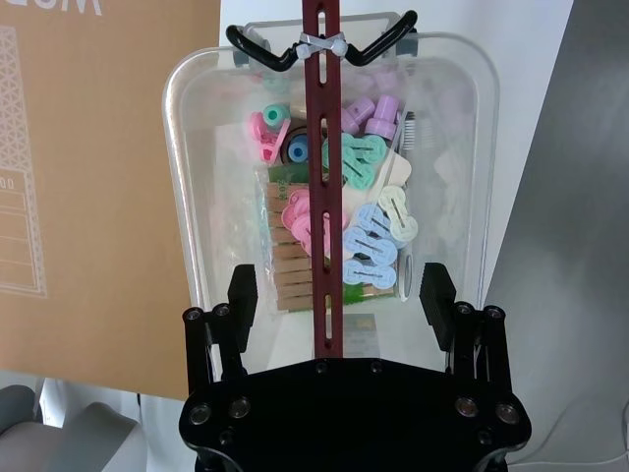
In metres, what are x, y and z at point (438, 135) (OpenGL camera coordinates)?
(0.115, 0.093, -0.351)

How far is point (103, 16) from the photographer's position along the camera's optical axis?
15.45 inches

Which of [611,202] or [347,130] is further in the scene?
[611,202]

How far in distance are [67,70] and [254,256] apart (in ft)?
0.94

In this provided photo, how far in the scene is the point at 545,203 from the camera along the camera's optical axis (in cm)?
94.9

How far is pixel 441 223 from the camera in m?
0.37

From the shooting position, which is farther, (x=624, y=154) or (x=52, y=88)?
(x=624, y=154)

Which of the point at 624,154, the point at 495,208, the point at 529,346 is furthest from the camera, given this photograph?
the point at 529,346

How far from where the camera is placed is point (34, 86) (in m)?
0.42

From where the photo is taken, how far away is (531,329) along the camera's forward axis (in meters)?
1.04

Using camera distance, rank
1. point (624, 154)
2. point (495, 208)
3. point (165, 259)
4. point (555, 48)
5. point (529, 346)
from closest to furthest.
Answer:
point (555, 48) < point (495, 208) < point (165, 259) < point (624, 154) < point (529, 346)

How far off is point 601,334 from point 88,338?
3.909ft

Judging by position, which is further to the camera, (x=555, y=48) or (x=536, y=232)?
(x=536, y=232)

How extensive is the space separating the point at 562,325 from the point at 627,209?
0.33m

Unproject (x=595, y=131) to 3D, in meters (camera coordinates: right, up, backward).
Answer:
(0.659, 0.246, -0.890)

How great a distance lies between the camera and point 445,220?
1.198ft

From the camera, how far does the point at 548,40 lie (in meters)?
0.33

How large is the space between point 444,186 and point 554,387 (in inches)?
40.33

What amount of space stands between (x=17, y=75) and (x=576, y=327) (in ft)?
4.16

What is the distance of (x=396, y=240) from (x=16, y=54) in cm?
45.0

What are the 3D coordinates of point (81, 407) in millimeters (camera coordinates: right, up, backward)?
(-436, -322, -719)

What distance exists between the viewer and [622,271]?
3.175ft

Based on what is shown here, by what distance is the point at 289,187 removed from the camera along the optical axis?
36.5 cm
